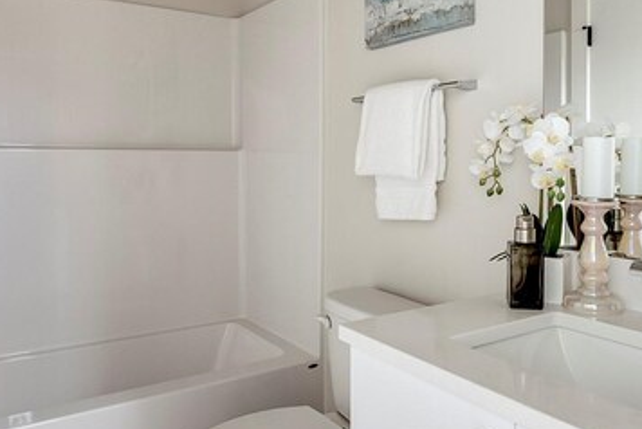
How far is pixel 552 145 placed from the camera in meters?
1.19

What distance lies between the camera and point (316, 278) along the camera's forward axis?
7.34 feet

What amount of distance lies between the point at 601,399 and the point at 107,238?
2195 mm

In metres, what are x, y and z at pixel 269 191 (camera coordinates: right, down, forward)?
(-0.22, -0.10, 2.59)

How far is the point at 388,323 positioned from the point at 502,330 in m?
0.22

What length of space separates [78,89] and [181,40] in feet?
1.66

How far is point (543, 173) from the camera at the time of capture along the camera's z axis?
48.3 inches

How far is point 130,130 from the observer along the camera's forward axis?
8.56ft

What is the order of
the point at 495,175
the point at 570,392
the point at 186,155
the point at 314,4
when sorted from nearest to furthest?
the point at 570,392, the point at 495,175, the point at 314,4, the point at 186,155

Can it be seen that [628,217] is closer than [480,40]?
Yes

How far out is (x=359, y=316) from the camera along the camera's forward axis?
1.67 meters

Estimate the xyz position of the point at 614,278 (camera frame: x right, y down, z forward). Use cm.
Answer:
(63, 14, 124)

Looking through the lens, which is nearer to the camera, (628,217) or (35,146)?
(628,217)

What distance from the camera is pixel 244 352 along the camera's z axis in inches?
104

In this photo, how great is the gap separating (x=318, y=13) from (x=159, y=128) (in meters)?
0.97

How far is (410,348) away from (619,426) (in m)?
0.37

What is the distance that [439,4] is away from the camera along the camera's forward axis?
159 cm

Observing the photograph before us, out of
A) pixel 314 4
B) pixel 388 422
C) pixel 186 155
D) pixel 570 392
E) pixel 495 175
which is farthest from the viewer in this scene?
pixel 186 155

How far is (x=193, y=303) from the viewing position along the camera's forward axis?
2.76 metres

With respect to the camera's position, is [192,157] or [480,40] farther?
[192,157]

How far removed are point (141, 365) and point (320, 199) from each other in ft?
3.71

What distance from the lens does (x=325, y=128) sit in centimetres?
216

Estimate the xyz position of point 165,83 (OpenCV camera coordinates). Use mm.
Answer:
(-705, -599, 2670)
